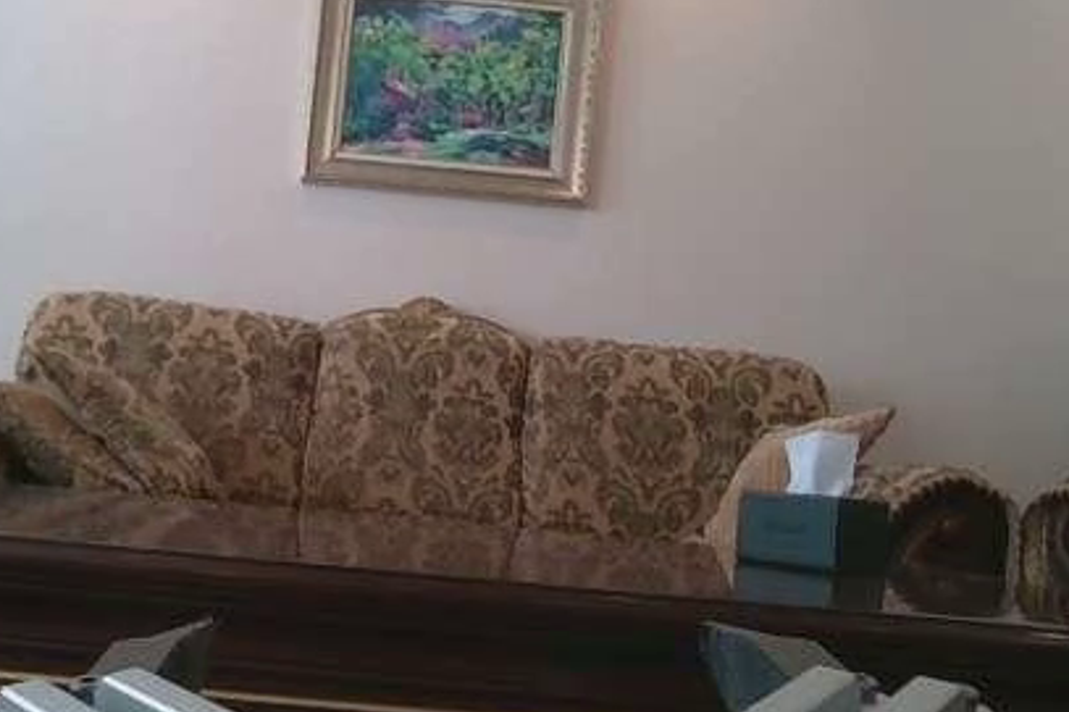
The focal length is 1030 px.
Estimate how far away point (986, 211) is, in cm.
276.0
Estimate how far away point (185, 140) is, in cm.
278.0
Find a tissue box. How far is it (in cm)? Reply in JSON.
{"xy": [805, 532], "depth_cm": 105.6}
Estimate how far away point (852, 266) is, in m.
2.752
